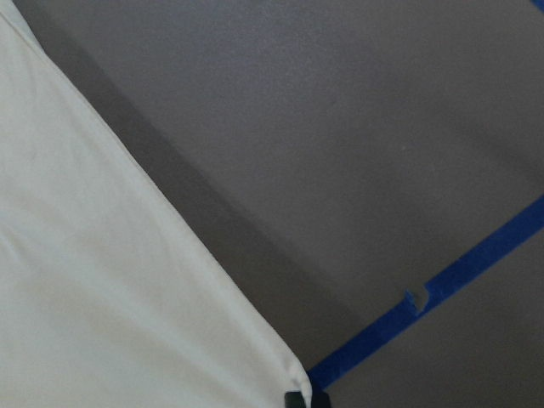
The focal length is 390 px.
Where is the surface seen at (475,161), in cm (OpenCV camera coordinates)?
(8.8, -1.8, 17.1)

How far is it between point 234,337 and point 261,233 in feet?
0.159

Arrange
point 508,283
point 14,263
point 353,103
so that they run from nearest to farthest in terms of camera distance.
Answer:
1. point 508,283
2. point 353,103
3. point 14,263

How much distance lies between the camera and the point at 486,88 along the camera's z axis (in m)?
0.173

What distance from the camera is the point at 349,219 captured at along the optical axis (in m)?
0.180

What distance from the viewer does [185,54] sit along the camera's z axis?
20.8 cm

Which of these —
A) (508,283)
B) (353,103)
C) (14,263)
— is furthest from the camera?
(14,263)

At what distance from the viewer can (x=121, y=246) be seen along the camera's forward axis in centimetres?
20.0

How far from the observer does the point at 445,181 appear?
6.79 inches

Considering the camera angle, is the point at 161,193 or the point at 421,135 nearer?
the point at 421,135

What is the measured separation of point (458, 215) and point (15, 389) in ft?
0.771

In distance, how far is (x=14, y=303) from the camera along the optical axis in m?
0.211

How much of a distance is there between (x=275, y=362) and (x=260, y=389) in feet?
0.044

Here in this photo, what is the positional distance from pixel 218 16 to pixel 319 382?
7.35 inches

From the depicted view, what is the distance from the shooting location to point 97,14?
0.730 ft

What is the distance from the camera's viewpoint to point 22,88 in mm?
224

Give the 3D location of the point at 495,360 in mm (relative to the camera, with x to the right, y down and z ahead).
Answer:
(91, 65, 161)

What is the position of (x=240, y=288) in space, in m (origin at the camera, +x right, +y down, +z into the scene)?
(-0.015, 0.041, 0.187)

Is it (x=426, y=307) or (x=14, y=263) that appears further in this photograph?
(x=14, y=263)

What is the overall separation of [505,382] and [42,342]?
0.719 ft

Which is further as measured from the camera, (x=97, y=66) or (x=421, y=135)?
(x=97, y=66)

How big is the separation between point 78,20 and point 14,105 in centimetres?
6.1

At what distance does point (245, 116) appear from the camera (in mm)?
197
